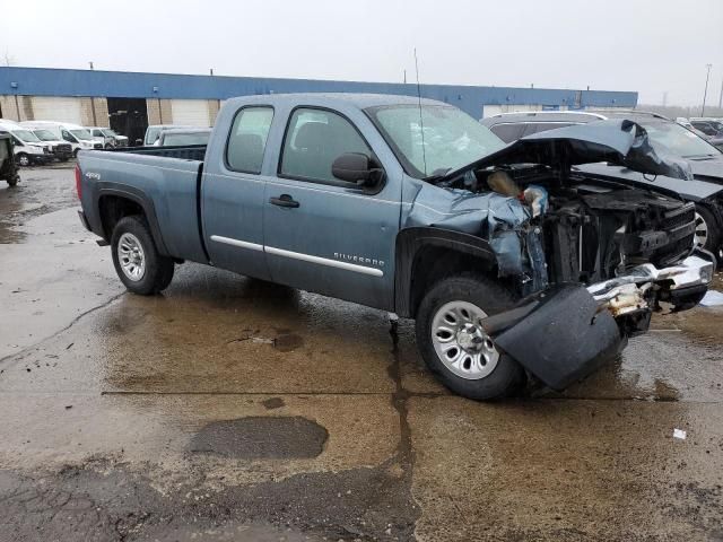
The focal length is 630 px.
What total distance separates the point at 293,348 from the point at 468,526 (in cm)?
251

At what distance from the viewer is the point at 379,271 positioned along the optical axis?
14.2ft

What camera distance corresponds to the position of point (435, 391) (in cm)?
427

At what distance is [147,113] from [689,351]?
45.5 m

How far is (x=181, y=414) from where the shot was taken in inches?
157

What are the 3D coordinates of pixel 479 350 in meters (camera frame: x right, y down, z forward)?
(0.76, 0.51, 4.02)

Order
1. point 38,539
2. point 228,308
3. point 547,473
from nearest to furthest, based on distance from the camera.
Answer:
1. point 38,539
2. point 547,473
3. point 228,308

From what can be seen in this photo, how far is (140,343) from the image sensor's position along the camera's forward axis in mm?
5223

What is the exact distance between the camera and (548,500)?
3.08 m

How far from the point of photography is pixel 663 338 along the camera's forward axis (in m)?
5.30

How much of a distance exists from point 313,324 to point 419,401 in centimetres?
178

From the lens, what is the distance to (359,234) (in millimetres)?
4371

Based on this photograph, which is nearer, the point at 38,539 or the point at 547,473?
the point at 38,539

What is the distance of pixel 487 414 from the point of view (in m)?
3.91

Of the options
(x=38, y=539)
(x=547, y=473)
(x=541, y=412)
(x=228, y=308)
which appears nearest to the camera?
(x=38, y=539)

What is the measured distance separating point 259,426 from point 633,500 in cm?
210

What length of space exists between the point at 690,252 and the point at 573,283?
5.31ft

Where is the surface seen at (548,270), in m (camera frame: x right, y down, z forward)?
(1.17, 0.00, 3.94)

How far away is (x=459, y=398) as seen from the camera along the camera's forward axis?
13.6ft

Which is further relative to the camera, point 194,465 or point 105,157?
point 105,157

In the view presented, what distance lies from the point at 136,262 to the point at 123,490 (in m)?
3.68

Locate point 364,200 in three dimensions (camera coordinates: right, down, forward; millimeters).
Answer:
(20, -488, 4336)

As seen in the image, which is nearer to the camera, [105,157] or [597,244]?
[597,244]
